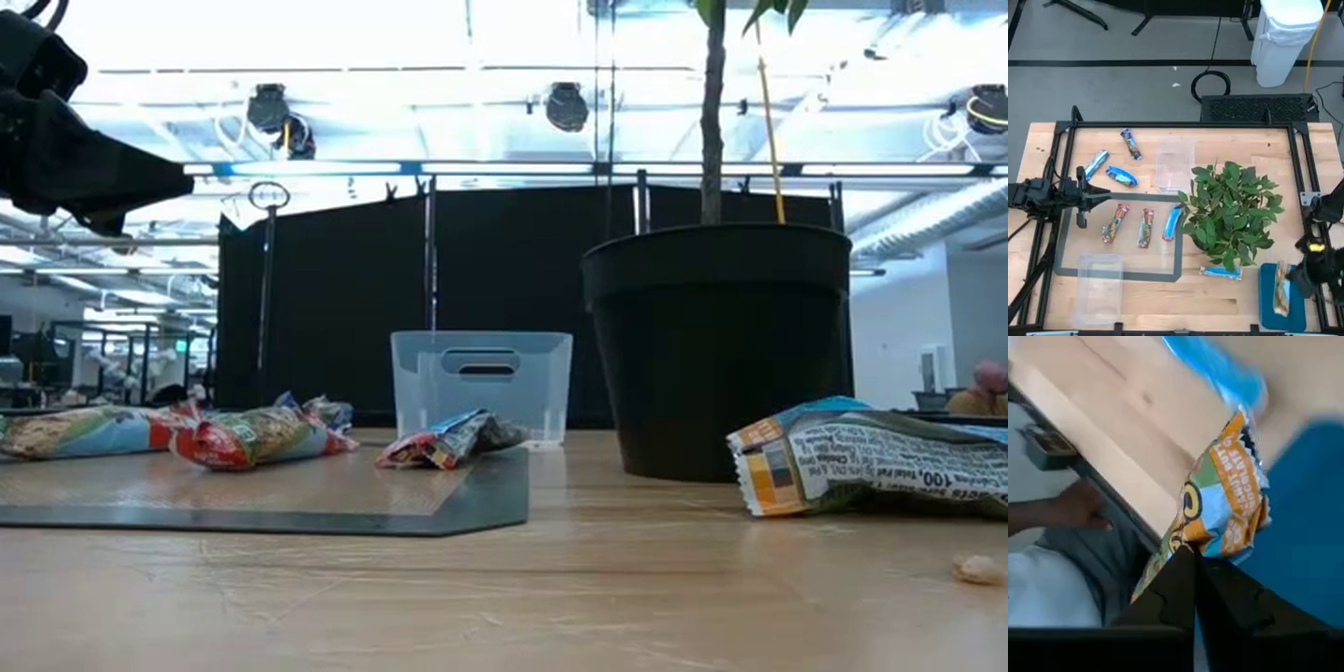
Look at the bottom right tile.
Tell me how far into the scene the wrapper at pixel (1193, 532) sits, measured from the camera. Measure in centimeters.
approximately 10.1cm

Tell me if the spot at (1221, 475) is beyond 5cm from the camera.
yes

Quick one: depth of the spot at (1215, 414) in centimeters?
approximately 31.2cm

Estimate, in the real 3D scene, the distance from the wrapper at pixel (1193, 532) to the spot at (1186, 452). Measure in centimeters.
approximately 24.1cm

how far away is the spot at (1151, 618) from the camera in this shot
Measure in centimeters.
approximately 6.1cm

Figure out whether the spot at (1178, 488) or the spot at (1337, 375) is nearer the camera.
the spot at (1337, 375)

